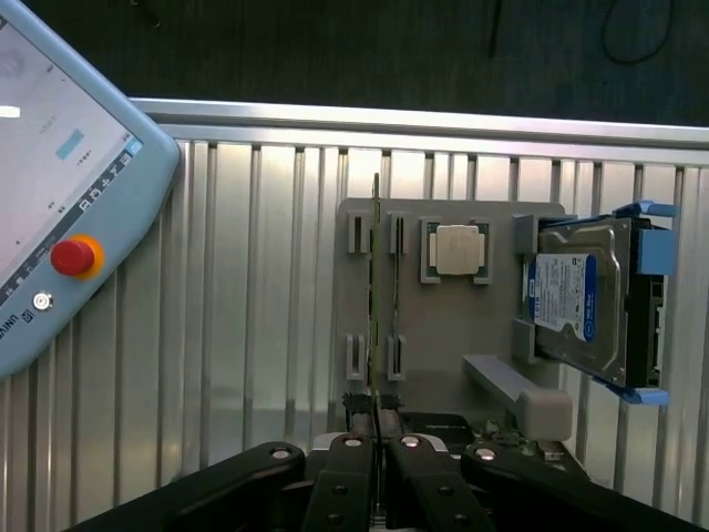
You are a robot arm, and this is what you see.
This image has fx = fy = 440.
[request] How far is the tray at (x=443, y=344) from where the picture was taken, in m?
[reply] About 0.401 m.
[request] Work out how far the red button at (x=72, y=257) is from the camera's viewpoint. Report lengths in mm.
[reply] About 343 mm.
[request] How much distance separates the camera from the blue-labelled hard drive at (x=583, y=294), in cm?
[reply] About 29.6 cm.
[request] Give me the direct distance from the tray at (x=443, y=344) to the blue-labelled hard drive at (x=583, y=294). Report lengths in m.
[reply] About 0.138 m.
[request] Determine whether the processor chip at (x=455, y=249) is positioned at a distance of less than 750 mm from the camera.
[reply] Yes.
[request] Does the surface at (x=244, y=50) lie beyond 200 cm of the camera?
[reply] No.
